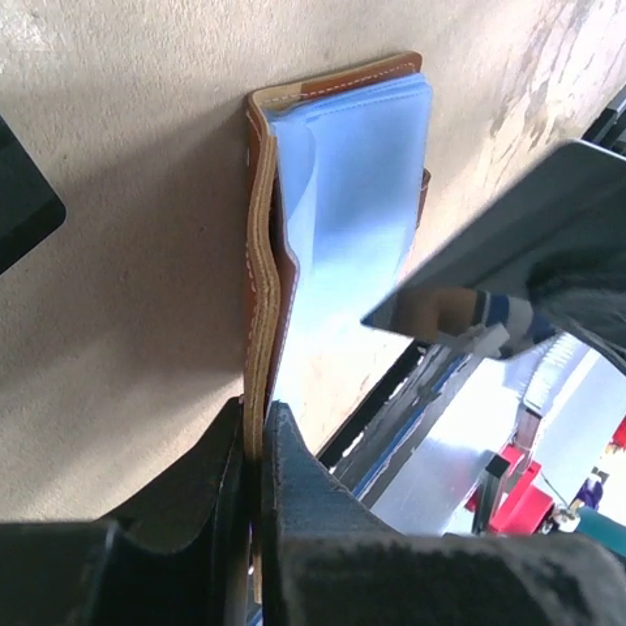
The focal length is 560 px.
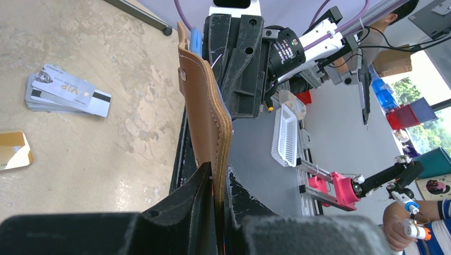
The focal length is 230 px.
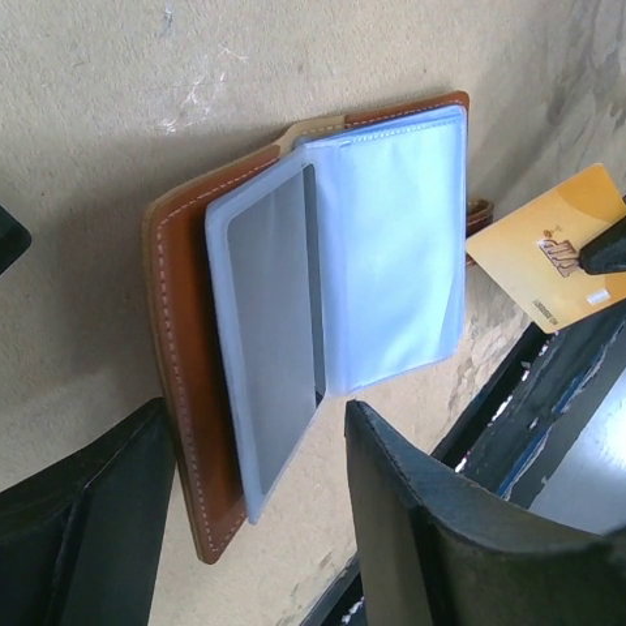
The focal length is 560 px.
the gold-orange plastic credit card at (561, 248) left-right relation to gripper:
right
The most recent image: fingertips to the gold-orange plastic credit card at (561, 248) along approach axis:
89 mm
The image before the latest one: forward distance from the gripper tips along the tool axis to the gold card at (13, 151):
115 mm
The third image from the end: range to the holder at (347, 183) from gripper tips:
71 mm
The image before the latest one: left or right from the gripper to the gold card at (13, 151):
left
